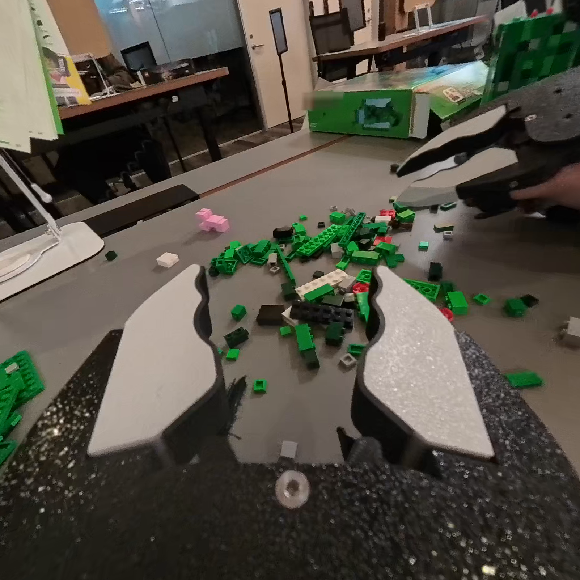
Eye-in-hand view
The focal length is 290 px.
Question: What is the direct line distance between point (x=485, y=17) and point (x=64, y=389), in cm? Roughly is fine.
Answer: About 341 cm apart.

Question: depth of point (x=162, y=436)
(in cm) Roughly is fine.
Answer: Maybe 6 cm.

Question: What's the camera's distance to point (x=214, y=106), in cm? Roughly is fine.
Answer: Its depth is about 371 cm.

Question: I'm wondering how far point (x=182, y=454) is from point (x=237, y=208). (in cm) Roughly is fine.
Answer: Roughly 39 cm.

Question: What's the depth of point (x=485, y=17) in this frame, in cm? Roughly is fine.
Answer: Estimated at 223 cm.

Question: Is point (x=64, y=389) farther from the camera than point (x=29, y=341), or is it the other way around?
Answer: That's point (x=29, y=341).

Question: Find the distance between point (x=29, y=341) and point (x=214, y=106). (in cm) Roughly is fine.
Answer: About 426 cm, straight-line.

Question: what's the gap in depth from point (x=182, y=454) to point (x=237, y=208)
(in cm) Roughly is fine.
Answer: About 35 cm further away.

